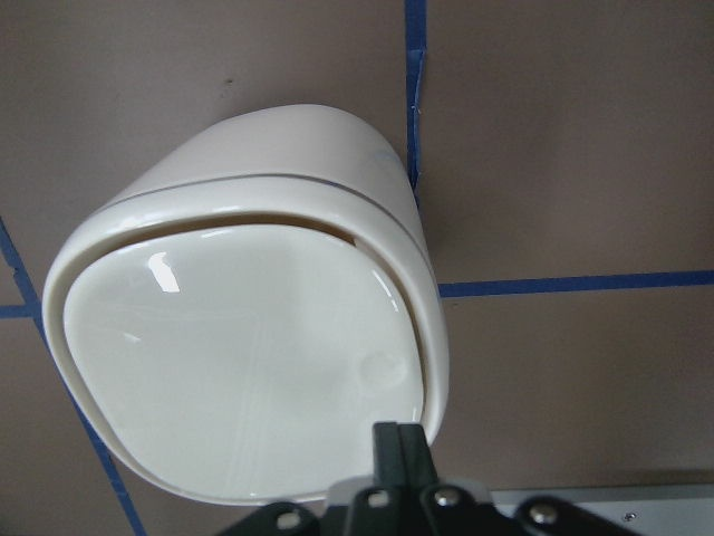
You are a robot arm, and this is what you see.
is the point at column 46, row 392 further away than 89 cm from cam
Reply YES or NO.

NO

How far away does the point at column 189, row 432 sit from the point where this was shot in cm?

18.1 cm

The point at column 245, row 275 is how far from the point at column 189, row 432 in cm?

7.1 cm

How far from the camera would you say the point at column 577, row 286 is in cm?

30.7 cm

